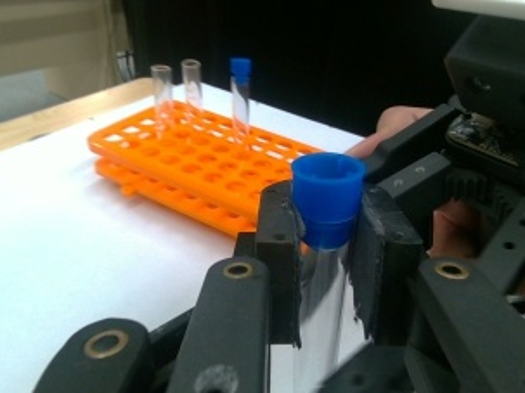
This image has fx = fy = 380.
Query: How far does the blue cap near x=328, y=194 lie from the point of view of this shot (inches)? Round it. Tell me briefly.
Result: The camera is separated from the blue cap near x=328, y=194 by 4 in.
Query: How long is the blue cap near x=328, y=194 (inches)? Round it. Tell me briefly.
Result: In real life, the blue cap near x=328, y=194 is about 1 in long.
